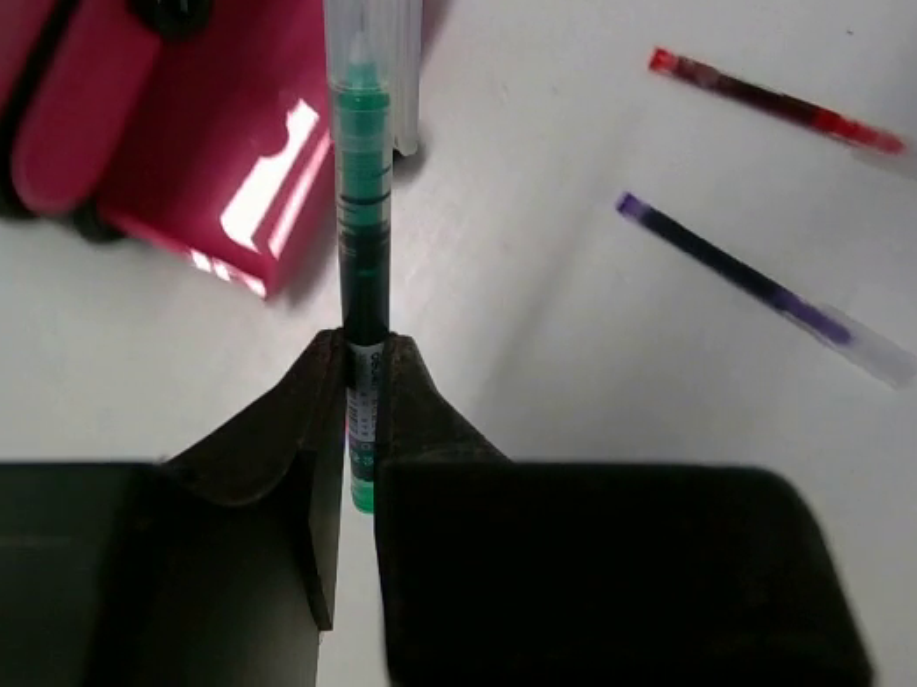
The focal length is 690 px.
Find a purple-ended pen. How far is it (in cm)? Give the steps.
Position in the image: (882, 358)
Edges: (624, 195), (910, 376)
Size in pixels = √((910 − 624)² + (376 − 195)²) = 338 px
True size ≈ 14.3 cm
Depth = focal length × true size / size in pixels = 690 × 14.3 / 338 = 29.2 cm
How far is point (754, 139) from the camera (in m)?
0.310
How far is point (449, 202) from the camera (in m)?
0.325
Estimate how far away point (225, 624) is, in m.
0.055
